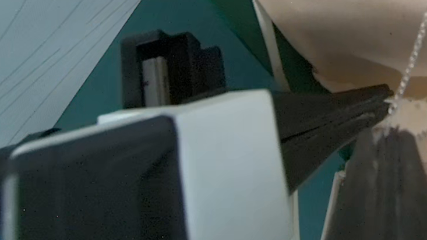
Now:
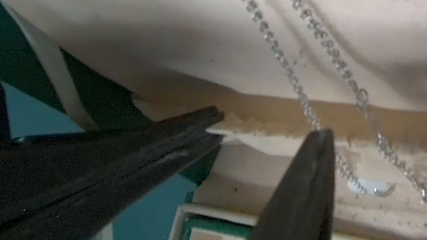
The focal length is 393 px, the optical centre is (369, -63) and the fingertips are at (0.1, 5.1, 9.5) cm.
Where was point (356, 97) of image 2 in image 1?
out of view
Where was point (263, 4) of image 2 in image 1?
out of view
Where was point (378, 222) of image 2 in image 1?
out of view
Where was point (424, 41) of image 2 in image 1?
out of view
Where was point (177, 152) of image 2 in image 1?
[368, 113]
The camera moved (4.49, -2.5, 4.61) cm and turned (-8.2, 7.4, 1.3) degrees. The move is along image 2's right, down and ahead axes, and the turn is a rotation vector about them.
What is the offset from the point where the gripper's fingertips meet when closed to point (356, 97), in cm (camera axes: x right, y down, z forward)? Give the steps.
Match in image 1: out of view, so can't triangulate
Depth ≈ 11.5 cm
Right of the camera ≈ -0.4 cm
Down from the camera ≈ 4.4 cm
From the fingertips = (right, down, depth) - fingertips = (-0.4, 4.4, 11.5) - (0.1, 5.1, 9.5) = (-0.5, -0.7, 2.0) cm
Would closing now pinch that exact spot? no
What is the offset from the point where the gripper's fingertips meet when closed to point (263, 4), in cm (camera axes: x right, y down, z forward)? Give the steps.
Match in image 1: out of view, so can't triangulate
Depth ≈ 10.2 cm
Right of the camera = (x - centre x) * depth / focal length = (263 - 369) * 10.2 / 393 = -2.8 cm
Down from the camera = (y - centre y) * depth / focal length = (4 - (-63)) * 10.2 / 393 = 1.7 cm
From the fingertips = (right, down, depth) - fingertips = (-2.8, 1.7, 10.2) - (0.1, 5.1, 9.5) = (-2.9, -3.4, 0.7) cm
Would closing now pinch that exact spot? no
